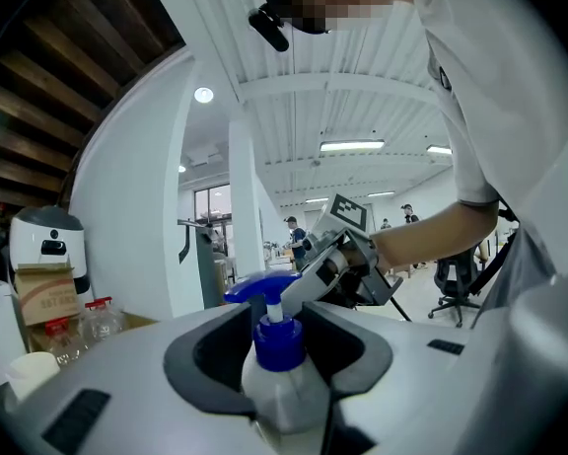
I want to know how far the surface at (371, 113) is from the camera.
Maybe 1.85 m.
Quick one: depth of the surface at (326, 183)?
Approximately 4.50 m.
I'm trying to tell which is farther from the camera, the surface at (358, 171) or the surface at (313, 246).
The surface at (358, 171) is further away.
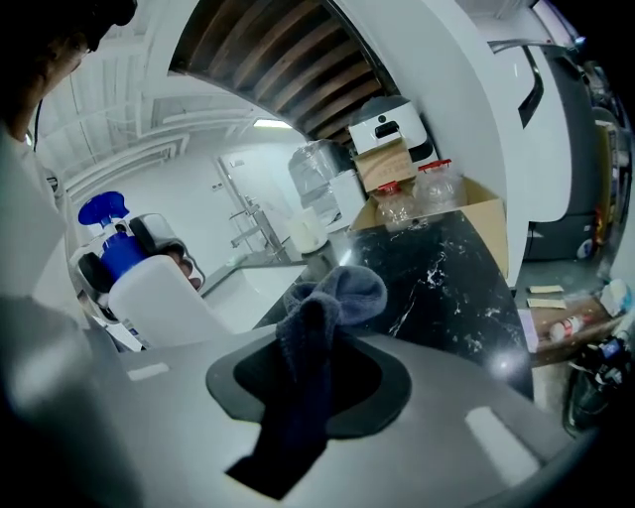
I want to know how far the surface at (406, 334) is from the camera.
Maybe 0.10 m.
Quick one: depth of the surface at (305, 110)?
Approximately 1.47 m.
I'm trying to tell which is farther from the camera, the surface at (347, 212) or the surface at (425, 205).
The surface at (347, 212) is further away.
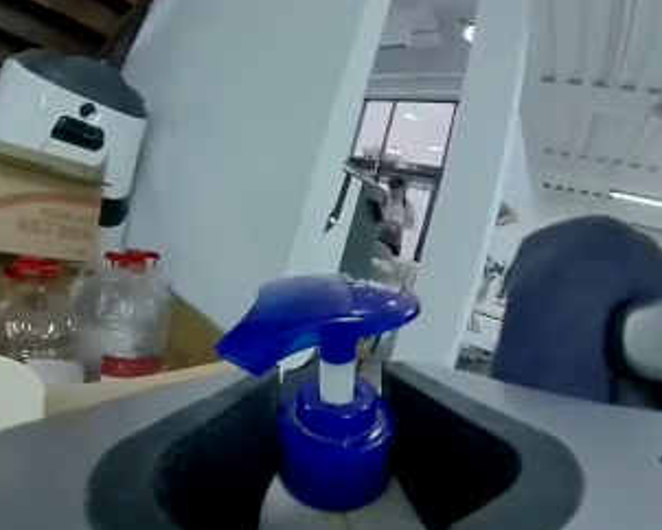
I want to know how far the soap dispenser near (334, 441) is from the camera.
Maybe 0.10 m.
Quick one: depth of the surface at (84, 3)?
Approximately 1.14 m.
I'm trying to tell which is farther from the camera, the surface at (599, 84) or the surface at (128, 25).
The surface at (599, 84) is further away.
